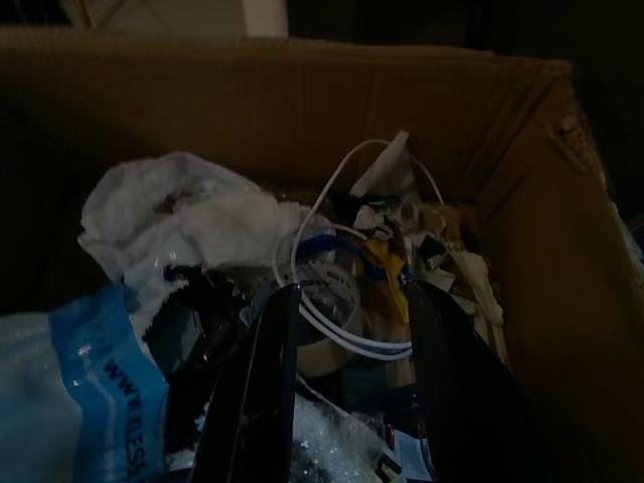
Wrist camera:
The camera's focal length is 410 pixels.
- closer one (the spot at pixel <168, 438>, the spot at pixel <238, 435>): spot at pixel <238, 435>
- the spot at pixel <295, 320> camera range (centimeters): 9.3
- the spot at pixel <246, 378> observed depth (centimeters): 7.3
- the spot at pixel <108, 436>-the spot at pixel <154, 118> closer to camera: spot at pixel <108, 436>
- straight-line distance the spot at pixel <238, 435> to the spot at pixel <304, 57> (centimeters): 27.5
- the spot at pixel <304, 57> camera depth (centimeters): 28.8
